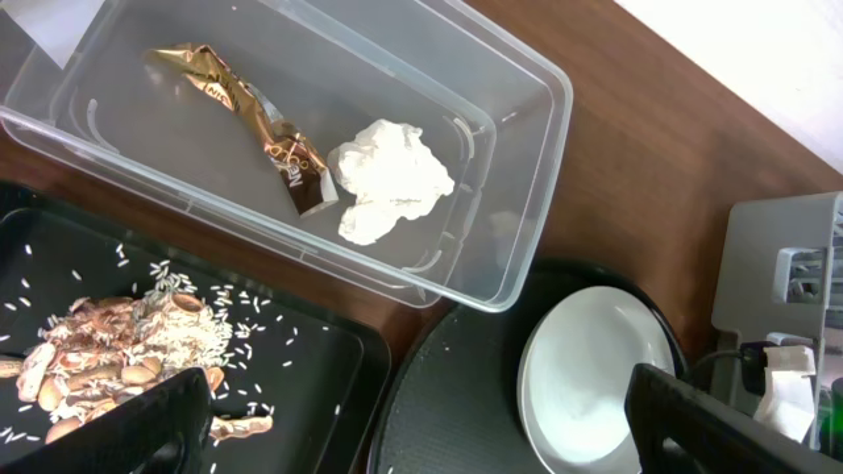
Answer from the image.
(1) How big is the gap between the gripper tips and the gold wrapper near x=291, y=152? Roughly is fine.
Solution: 245 mm
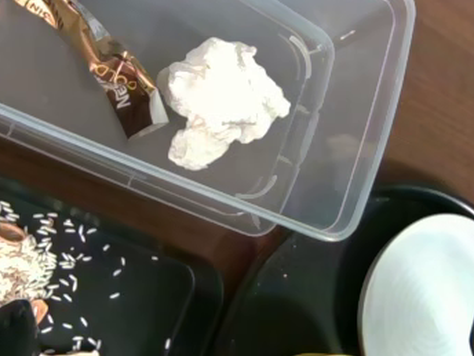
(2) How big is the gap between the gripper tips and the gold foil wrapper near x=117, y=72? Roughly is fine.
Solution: 242 mm
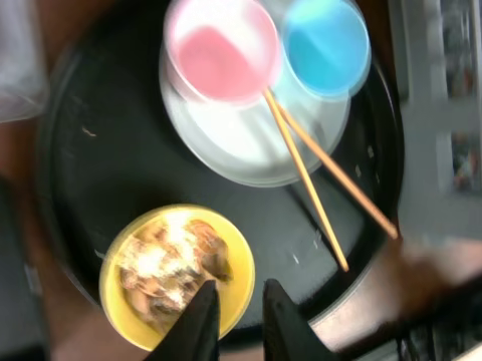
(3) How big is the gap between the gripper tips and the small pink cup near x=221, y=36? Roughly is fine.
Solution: 205 mm
